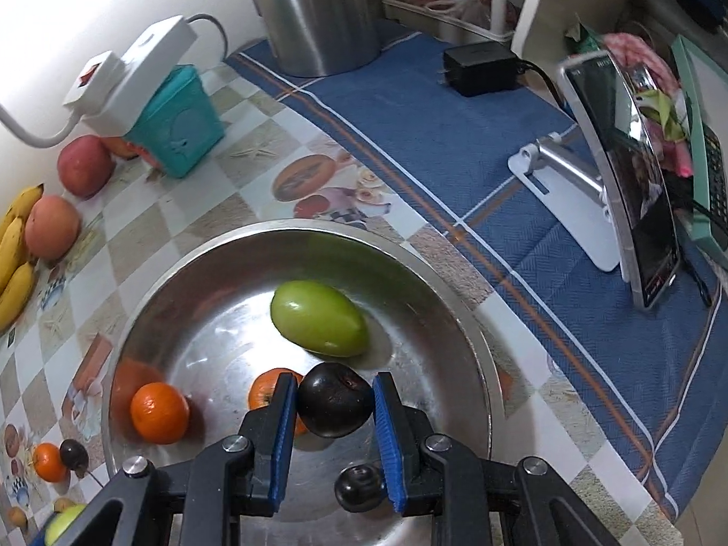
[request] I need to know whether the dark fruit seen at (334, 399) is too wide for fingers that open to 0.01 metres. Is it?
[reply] yep
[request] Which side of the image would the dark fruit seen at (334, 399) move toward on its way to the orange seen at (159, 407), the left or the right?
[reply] left
